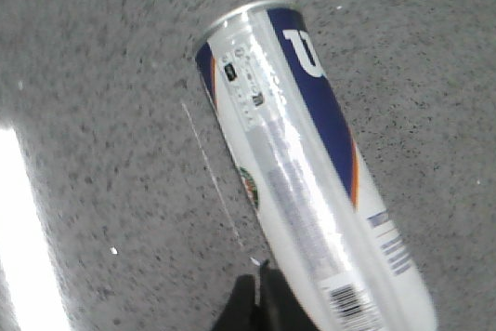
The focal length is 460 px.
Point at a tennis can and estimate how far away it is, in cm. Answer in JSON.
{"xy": [345, 261], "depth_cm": 24.7}
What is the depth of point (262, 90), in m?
0.257
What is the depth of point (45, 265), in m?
0.266
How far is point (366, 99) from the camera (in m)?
0.353
